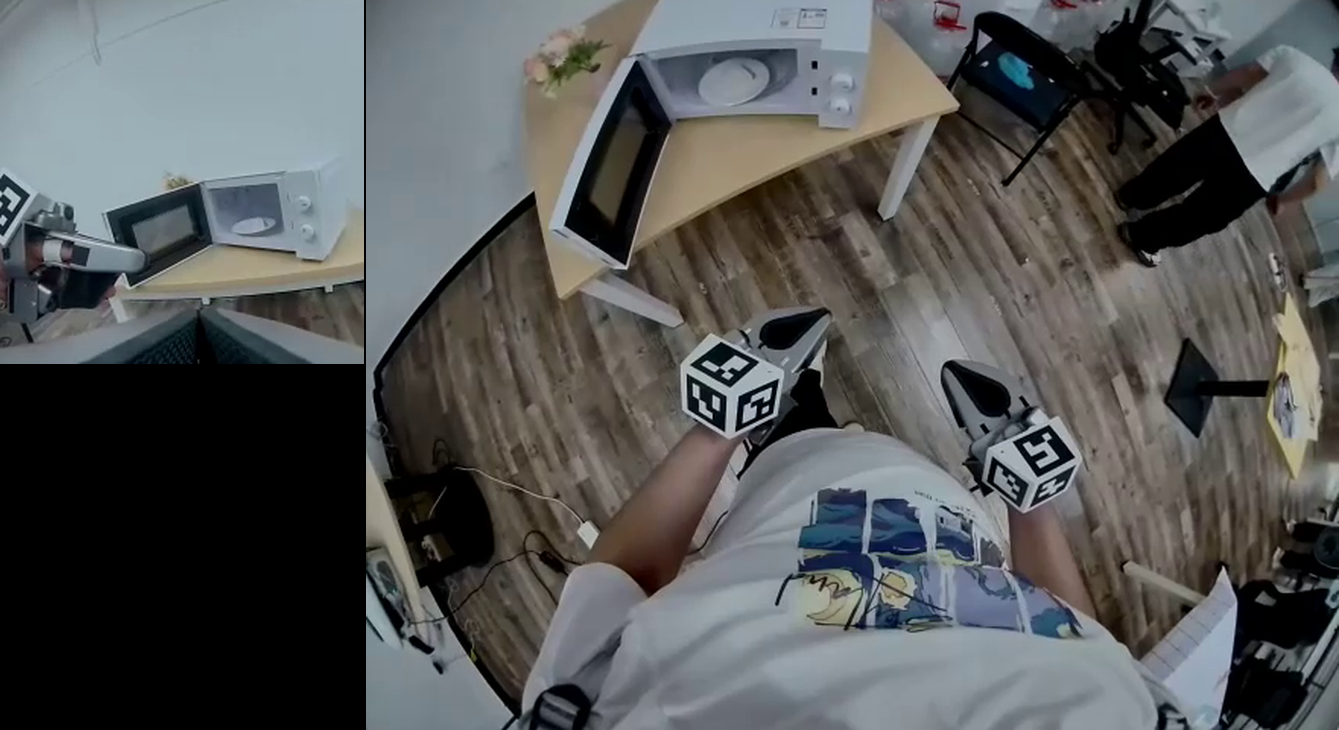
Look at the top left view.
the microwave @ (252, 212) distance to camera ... 0.71 m
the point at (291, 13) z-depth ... 1.29 m
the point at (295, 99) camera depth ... 1.34 m
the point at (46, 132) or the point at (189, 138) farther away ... The point at (46, 132)
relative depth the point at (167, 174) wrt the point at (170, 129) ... -0.62 m
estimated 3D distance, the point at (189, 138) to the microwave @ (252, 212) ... 0.97 m
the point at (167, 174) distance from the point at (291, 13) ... 1.36 m
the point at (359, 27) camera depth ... 1.16 m
